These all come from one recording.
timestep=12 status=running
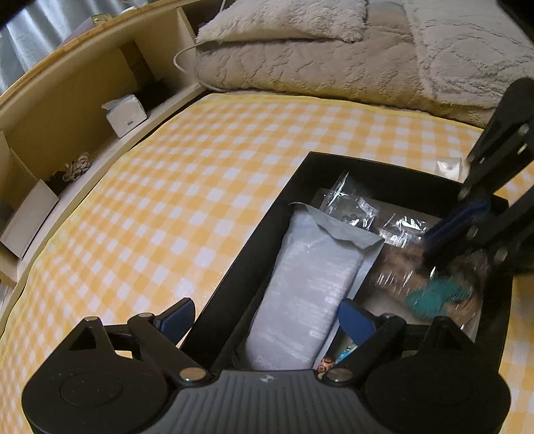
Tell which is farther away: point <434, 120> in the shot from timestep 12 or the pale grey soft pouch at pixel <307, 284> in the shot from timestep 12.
Point <434, 120> in the shot from timestep 12
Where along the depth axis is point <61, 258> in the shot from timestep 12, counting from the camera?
Around 318 mm
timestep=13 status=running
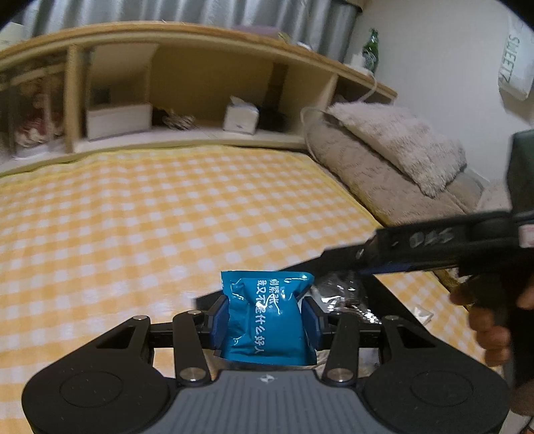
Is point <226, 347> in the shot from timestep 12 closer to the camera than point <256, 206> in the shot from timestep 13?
Yes
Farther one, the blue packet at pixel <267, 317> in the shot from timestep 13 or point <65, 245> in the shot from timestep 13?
Point <65, 245> in the shot from timestep 13
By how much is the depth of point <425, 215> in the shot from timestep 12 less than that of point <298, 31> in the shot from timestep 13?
532 mm
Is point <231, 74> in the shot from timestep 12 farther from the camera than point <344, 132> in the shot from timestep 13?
No
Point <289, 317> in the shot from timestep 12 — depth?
Around 163 mm
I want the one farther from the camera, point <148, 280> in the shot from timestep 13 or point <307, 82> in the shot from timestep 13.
Point <307, 82> in the shot from timestep 13
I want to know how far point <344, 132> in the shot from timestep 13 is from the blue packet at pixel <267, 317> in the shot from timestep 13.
Around 649 mm
